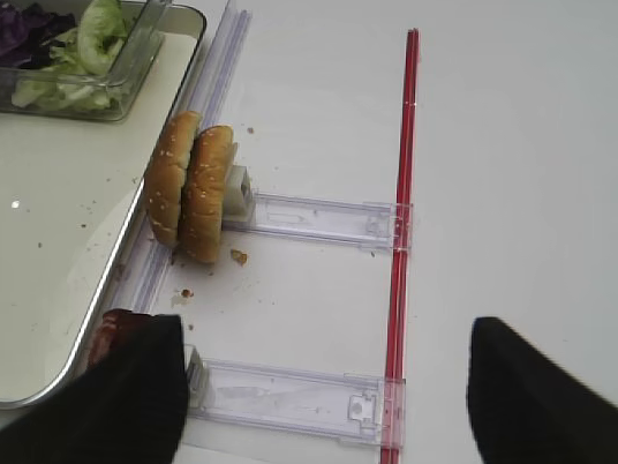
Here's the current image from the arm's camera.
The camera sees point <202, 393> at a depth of 11.0 cm.
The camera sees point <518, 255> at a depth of 39.0 cm.
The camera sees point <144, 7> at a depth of 47.3 cm.
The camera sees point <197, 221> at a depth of 33.6 cm.
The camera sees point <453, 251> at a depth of 39.3 cm.
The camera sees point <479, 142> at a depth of 44.9 cm.
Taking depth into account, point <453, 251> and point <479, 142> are 10.9 cm apart.
